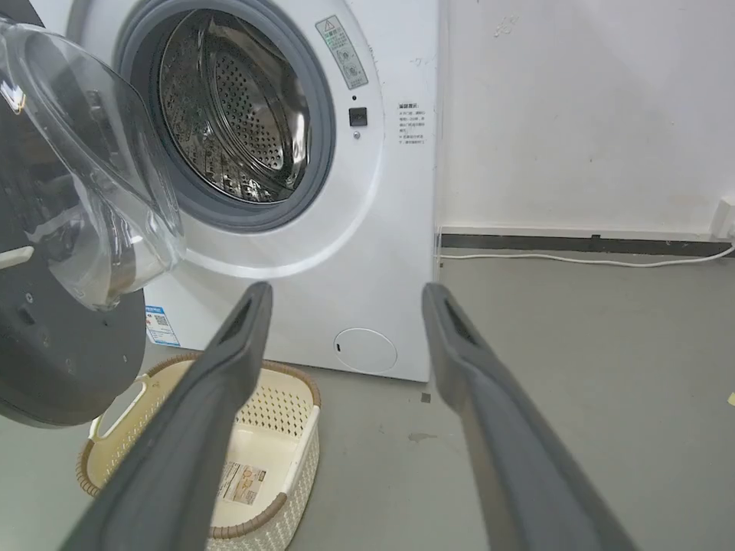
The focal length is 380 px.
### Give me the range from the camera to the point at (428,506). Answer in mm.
About 539 mm

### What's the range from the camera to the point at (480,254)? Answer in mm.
About 1092 mm

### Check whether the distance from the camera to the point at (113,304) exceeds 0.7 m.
No

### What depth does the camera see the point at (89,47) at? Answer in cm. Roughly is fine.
About 48 cm

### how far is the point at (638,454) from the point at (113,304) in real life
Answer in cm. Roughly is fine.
About 74 cm

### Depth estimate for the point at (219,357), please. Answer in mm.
About 82 mm

